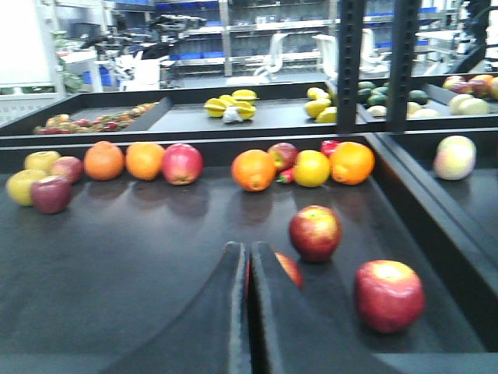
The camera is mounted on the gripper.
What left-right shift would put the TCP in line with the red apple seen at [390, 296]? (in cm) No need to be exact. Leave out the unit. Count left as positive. -16
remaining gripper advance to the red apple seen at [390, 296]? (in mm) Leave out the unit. 242
